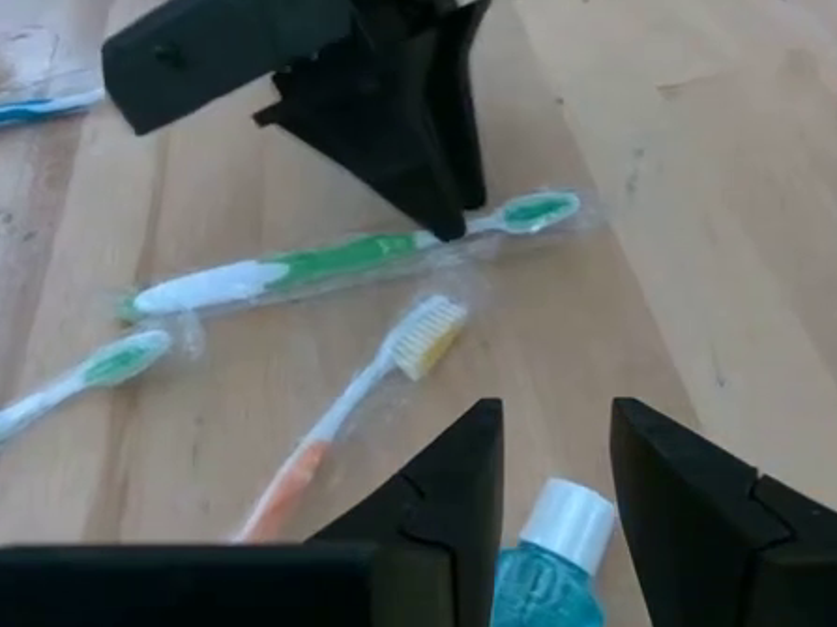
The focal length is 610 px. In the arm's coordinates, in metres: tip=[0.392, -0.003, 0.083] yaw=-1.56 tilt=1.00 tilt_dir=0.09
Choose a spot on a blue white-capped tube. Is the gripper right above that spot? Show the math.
Blue white-capped tube: at (549, 558)
Spot straight below the gripper: (566, 528)
Gap right in the image ≈ -0.005 m
Gap up in the image ≈ -0.007 m
Image right, in the arm's axes = (cos(yaw), sin(yaw)) = (cos(-1.56), sin(-1.56)) = (0.011, -1.000)
Image up, in the arm's axes = (-sin(yaw), cos(yaw)) = (1.000, 0.011)
Move = gap right * image right + gap up * image up = -0.005 * (0.011, -1.000) + (-0.007) * (1.000, 0.011) = (-0.007, 0.005) m
New position = tip + move = (0.392, -0.003) + (-0.007, 0.005) = (0.385, 0.002) m
Distance to move = sqrt((-0.007)^2 + 0.005^2) = 0.009 m
Lined up (within 0.02 m)? 0.009 < 0.02, so yes
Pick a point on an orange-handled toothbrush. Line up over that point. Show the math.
Orange-handled toothbrush: at (345, 412)
Spot straight below the gripper: (566, 528)
Gap right in the image ≈ -0.073 m
Gap up in the image ≈ 0.045 m
Image right, in the arm's axes = (cos(yaw), sin(yaw)) = (cos(-1.56), sin(-1.56)) = (0.011, -1.000)
Image up, in the arm's axes = (-sin(yaw), cos(yaw)) = (1.000, 0.011)
Move = gap right * image right + gap up * image up = -0.073 * (0.011, -1.000) + 0.045 * (1.000, 0.011) = (0.044, 0.073) m
New position = tip + move = (0.392, -0.003) + (0.044, 0.073) = (0.436, 0.070) m
Distance to move = sqrt(0.044^2 + 0.073^2) = 0.085 m
Already lined up (within 0.02 m)? 0.085 >= 0.02, so no
